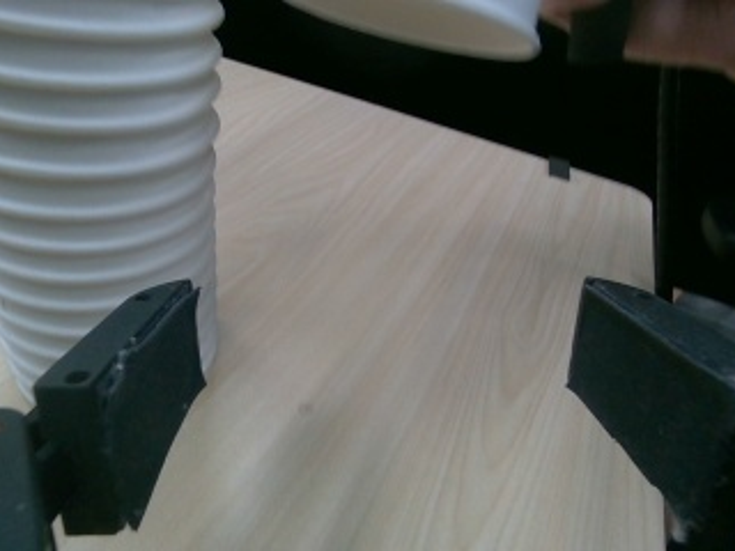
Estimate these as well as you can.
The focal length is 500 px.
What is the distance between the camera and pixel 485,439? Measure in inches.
8.9 in
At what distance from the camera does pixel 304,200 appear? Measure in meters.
0.361 m
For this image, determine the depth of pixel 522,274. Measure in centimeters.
34.0 cm
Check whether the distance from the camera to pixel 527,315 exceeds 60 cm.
no
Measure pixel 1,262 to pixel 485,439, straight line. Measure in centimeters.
20.0 cm
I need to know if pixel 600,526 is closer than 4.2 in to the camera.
no
